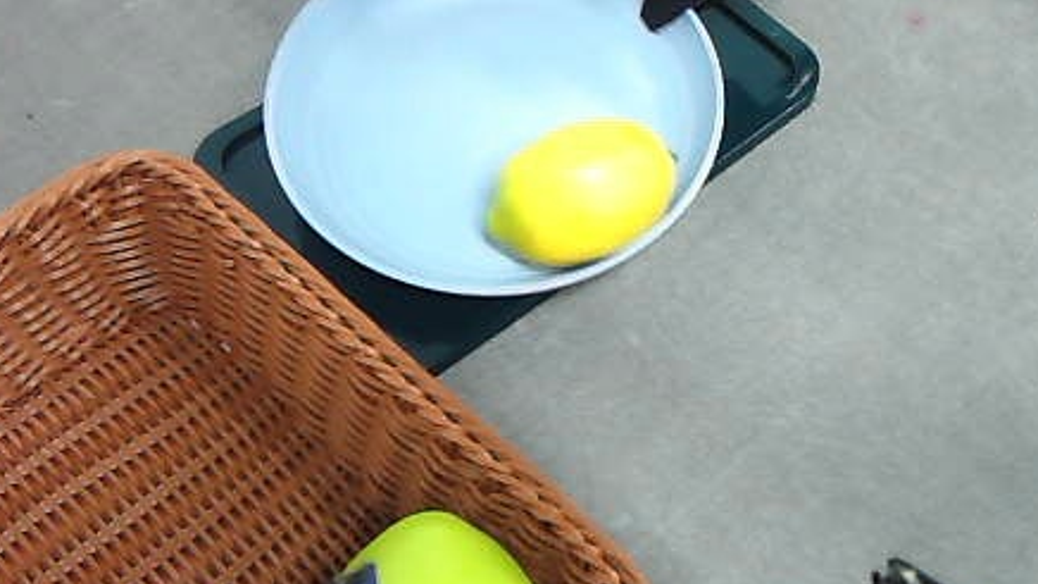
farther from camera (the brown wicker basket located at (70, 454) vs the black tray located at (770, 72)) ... black tray
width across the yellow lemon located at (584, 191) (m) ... 0.054
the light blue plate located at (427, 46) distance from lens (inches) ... 20.9
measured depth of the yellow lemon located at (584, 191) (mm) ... 427
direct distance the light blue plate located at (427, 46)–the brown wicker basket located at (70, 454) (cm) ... 25.1
